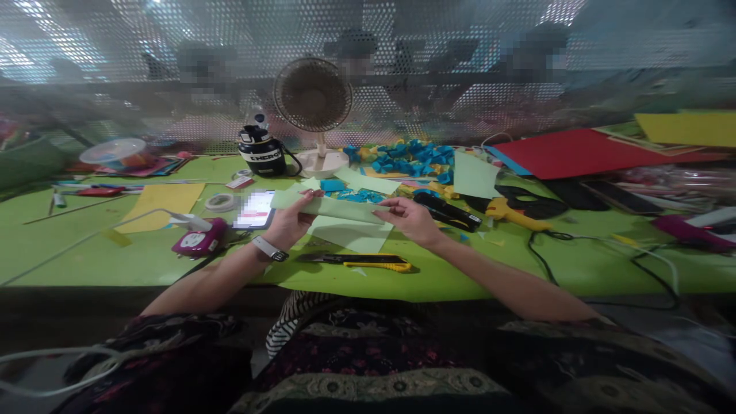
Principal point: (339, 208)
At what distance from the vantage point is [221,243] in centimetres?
36.2

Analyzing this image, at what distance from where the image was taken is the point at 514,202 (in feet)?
1.45

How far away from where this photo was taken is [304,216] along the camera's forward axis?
331 millimetres

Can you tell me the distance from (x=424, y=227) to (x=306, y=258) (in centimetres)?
21.8

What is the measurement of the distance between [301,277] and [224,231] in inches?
8.58

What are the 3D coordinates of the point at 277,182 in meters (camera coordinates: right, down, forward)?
(-0.189, -0.105, 0.543)

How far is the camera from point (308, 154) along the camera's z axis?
0.62 m

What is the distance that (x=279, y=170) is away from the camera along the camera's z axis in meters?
0.54

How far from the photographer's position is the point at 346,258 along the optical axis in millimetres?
317

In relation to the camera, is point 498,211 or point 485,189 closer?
point 498,211

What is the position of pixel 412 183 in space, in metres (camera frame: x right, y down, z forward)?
(0.211, -0.100, 0.525)

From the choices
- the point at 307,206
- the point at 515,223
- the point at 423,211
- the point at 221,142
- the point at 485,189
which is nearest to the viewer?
the point at 423,211

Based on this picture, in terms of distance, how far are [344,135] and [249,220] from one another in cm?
61.6

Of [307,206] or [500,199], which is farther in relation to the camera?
[500,199]

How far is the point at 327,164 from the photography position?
56.0cm

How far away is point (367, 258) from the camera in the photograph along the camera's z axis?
1.030ft

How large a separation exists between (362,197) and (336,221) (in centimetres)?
11.6

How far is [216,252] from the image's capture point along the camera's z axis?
13.74 inches

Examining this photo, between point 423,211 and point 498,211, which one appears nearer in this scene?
point 423,211

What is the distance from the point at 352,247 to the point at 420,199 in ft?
0.68

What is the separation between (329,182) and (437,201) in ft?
0.92

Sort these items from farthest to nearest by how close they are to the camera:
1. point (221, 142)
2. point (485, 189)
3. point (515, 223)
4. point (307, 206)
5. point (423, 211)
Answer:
1. point (221, 142)
2. point (485, 189)
3. point (515, 223)
4. point (307, 206)
5. point (423, 211)

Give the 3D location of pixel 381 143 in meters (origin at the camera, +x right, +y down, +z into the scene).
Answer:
(0.154, -0.322, 0.665)
